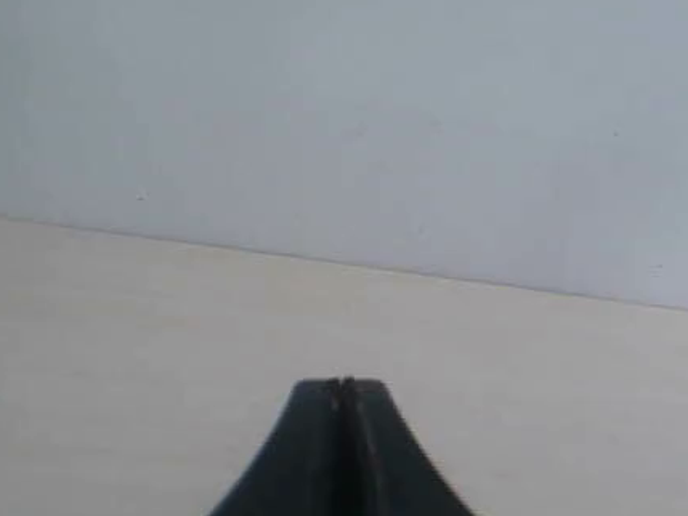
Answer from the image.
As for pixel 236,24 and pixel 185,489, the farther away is pixel 236,24.
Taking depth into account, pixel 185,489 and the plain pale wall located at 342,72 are 0.350 meters apart.
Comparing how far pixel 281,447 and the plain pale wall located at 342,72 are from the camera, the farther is the plain pale wall located at 342,72.
